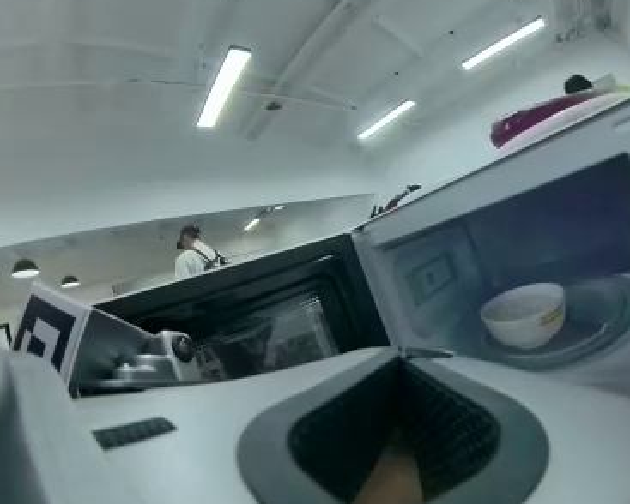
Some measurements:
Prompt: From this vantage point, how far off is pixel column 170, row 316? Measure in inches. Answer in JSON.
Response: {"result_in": 10.0}

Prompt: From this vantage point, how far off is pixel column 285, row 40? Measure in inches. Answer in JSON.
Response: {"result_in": 103.4}

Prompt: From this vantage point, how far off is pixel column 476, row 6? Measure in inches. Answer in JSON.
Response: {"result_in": 76.3}

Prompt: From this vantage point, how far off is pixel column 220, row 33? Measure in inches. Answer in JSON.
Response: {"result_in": 93.6}

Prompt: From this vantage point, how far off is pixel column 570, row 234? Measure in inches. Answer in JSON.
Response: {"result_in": 11.4}

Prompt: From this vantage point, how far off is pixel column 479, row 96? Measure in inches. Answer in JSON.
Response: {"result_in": 124.7}

